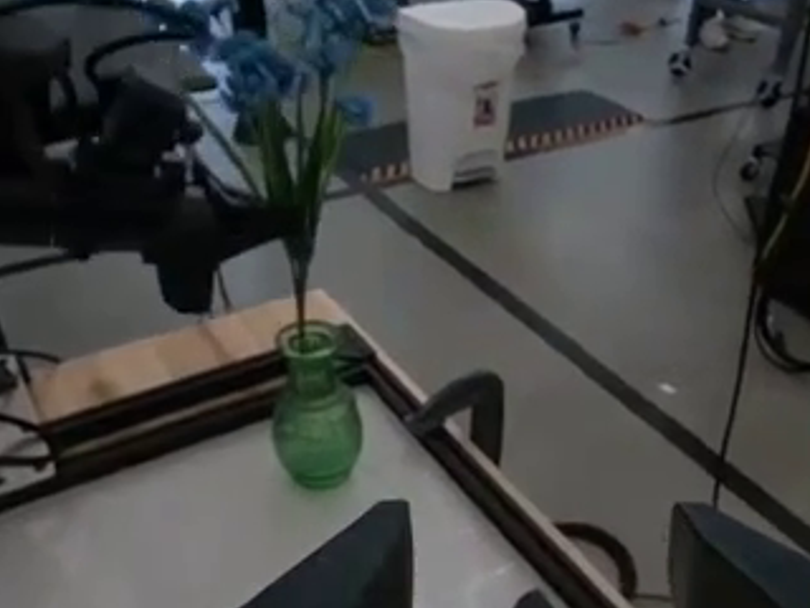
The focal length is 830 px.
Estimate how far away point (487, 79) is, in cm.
293.6
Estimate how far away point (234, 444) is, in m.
0.723
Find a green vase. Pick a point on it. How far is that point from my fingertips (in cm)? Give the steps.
Where the fingertips would meet: pixel (549, 535), depth ≈ 10.9 cm
Green vase: pixel (315, 419), depth ≈ 63.9 cm
Forward = object depth − fingertip depth = 63.9 − 10.9 = 53.0 cm
Right of the fingertips ≈ -12.9 cm
Down from the fingertips ≈ 0.0 cm
Straight-line distance = √(forward² + right² + down²) = √(53.0² + (-12.9)² + 0.0²) = 54.5 cm
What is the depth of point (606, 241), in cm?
284.8
